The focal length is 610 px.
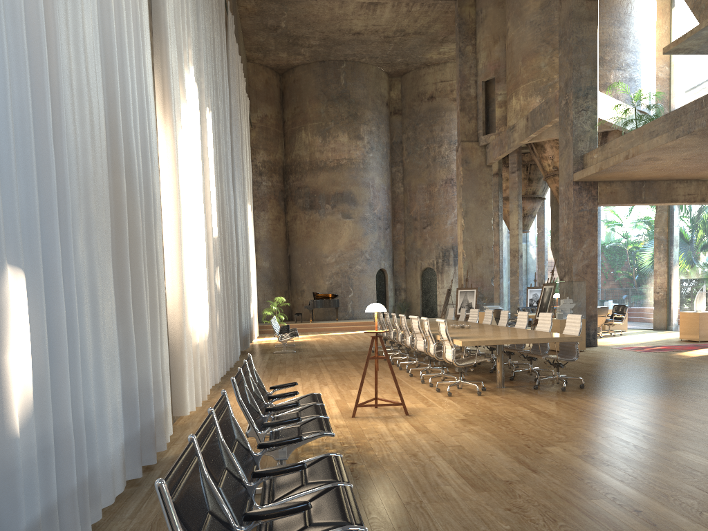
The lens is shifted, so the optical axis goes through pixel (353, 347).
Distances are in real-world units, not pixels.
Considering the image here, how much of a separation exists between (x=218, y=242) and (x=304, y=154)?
18.0m

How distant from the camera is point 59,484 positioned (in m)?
3.10

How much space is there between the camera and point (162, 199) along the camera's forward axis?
6679mm

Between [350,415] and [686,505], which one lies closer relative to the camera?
[686,505]

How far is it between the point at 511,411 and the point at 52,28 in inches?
222

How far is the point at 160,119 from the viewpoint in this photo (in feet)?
21.7

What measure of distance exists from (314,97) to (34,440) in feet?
86.4

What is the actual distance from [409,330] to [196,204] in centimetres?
467

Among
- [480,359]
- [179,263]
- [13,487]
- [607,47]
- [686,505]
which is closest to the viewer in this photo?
[13,487]

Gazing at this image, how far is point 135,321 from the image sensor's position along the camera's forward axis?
15.4ft

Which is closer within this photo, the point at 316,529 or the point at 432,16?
the point at 316,529

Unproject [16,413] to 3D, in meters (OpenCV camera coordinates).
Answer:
(-1.39, 0.27, 2.51)

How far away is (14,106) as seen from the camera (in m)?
2.75

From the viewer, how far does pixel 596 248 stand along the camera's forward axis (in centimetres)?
1421

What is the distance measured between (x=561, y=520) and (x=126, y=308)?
3.23 metres

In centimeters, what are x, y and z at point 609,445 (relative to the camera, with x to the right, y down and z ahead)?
(223, 85, 530)

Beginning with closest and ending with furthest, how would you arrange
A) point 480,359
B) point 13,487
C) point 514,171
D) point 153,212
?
point 13,487, point 153,212, point 480,359, point 514,171

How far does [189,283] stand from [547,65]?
14.4 meters

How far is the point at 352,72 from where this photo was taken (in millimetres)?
26413

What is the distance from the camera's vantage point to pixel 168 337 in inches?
266

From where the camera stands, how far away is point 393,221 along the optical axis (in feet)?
95.2

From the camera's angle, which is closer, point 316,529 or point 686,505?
point 316,529

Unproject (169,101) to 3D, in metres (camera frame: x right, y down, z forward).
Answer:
(-2.01, -2.68, 6.61)
